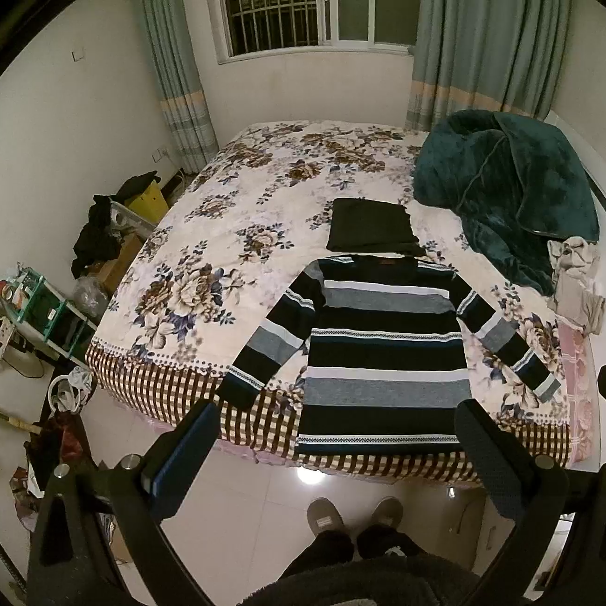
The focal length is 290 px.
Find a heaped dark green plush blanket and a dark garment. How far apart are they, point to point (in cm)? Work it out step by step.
Heaped dark green plush blanket: at (508, 173), depth ≈ 86.1 cm
Dark garment: at (363, 226), depth ≈ 94.9 cm
Difference in the image plane ≈ 62.6 cm
Depth difference = 94.9 - 86.1 = 8.8 cm
Total distance = √(difference in the image plane² + depth difference²) = √(62.6² + 8.8²) = 63.2 cm
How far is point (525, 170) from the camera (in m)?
0.802
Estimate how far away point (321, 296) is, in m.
0.826
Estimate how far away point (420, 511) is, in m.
0.891
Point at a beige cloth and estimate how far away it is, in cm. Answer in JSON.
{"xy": [573, 257], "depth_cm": 75.1}
